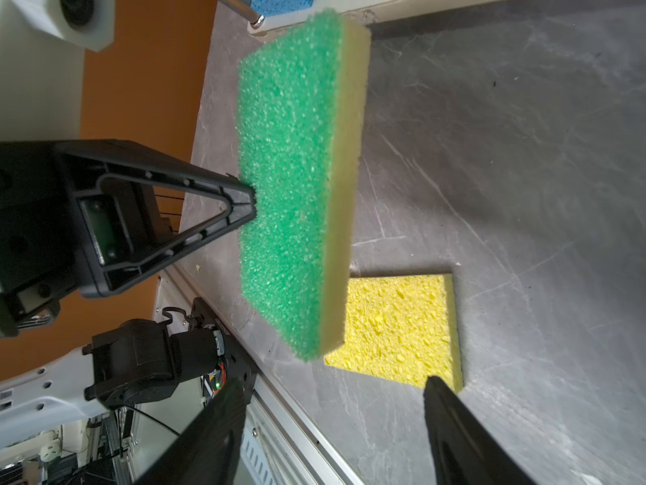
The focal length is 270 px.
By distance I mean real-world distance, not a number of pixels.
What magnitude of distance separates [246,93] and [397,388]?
229mm

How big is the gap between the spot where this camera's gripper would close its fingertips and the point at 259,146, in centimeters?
10.0

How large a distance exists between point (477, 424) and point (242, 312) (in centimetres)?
36.7

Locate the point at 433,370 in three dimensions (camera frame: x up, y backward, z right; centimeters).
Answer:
(-8.4, -19.2, 7.9)

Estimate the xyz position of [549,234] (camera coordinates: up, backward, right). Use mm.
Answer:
(5, -161, 139)

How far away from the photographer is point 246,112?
0.434 feet

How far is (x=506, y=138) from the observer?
0.18m

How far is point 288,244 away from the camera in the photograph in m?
0.12

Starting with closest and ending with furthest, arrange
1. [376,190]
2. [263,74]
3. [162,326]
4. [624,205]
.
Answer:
[263,74], [624,205], [376,190], [162,326]

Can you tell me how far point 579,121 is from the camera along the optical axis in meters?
0.15

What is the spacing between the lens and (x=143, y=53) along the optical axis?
49.7 centimetres

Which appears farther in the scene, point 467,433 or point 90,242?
point 90,242

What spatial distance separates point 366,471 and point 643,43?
33.7 cm

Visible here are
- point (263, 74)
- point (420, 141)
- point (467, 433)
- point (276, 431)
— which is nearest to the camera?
point (467, 433)

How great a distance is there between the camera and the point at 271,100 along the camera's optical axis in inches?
4.49

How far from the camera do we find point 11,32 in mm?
104

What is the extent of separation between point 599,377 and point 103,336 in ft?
1.51

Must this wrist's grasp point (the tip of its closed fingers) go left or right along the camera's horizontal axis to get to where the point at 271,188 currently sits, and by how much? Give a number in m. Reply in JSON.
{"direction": "left", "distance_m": 0.026}

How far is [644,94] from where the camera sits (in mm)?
134

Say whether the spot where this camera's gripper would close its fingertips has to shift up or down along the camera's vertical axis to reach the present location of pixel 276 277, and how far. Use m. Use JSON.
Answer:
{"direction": "up", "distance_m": 0.033}

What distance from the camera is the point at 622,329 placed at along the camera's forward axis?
0.14m

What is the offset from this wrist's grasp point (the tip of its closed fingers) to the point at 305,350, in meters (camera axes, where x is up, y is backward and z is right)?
(0.007, -0.017, -0.010)

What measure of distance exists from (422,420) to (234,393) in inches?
7.28

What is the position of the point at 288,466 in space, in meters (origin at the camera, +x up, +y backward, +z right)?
(-0.237, -0.318, -0.038)

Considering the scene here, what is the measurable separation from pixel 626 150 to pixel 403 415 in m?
0.22

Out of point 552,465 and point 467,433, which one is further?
point 552,465

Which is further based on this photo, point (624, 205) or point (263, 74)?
point (624, 205)
